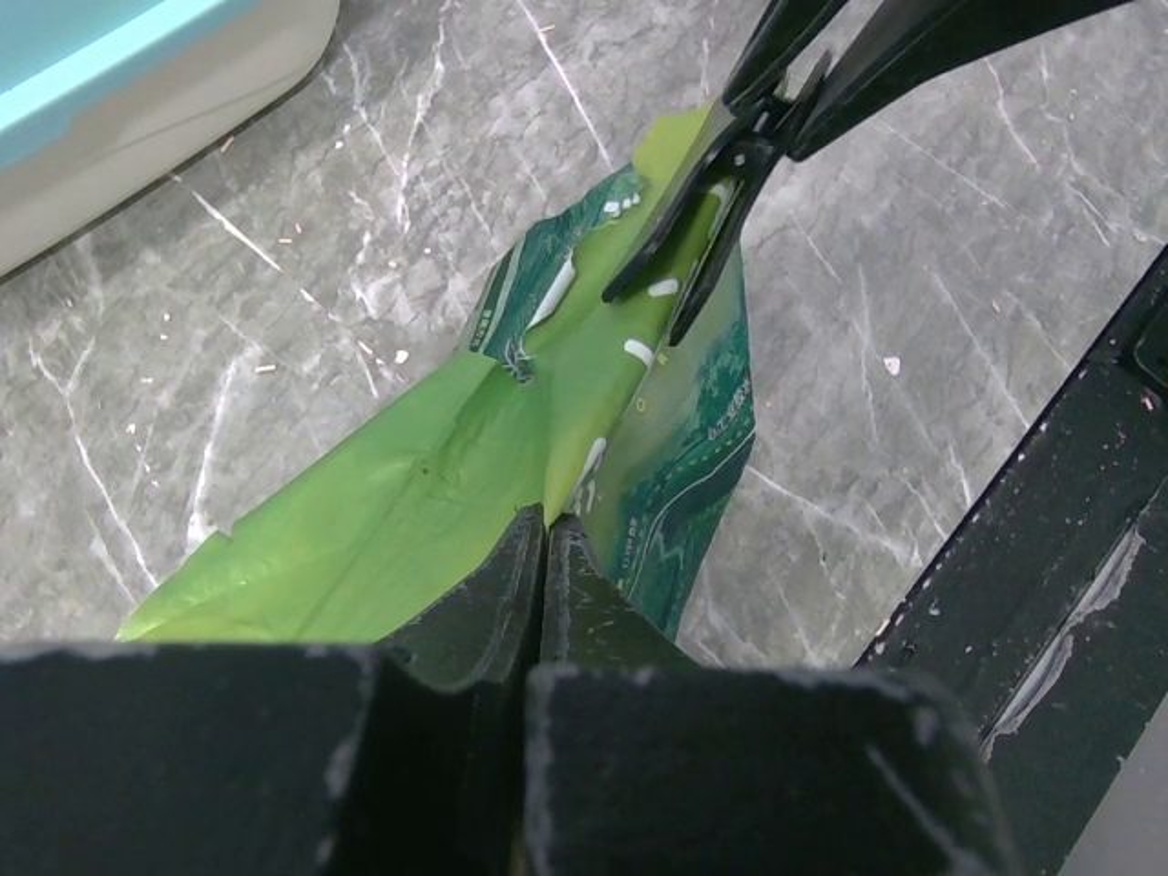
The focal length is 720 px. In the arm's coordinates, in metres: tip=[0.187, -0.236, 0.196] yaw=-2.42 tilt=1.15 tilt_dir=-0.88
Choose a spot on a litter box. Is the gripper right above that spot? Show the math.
Litter box: pixel (115, 86)
Spot straight below the gripper: (540, 587)
Error right in the image ≈ -0.172 m
Error up in the image ≈ 0.181 m
Image right, in the arm's axes = (cos(yaw), sin(yaw)) = (cos(-2.42), sin(-2.42)) = (-0.751, -0.661)
Image up, in the arm's axes = (-sin(yaw), cos(yaw)) = (0.661, -0.751)
Move = error right × image right + error up × image up = -0.172 × (-0.751, -0.661) + 0.181 × (0.661, -0.751) = (0.249, -0.022) m
New position = tip + move = (0.187, -0.236) + (0.249, -0.022) = (0.436, -0.258) m
Distance to move = √(0.249² + (-0.022)²) = 0.250 m
Lined up (within 0.02 m)? 0.250 ≥ 0.02, so no
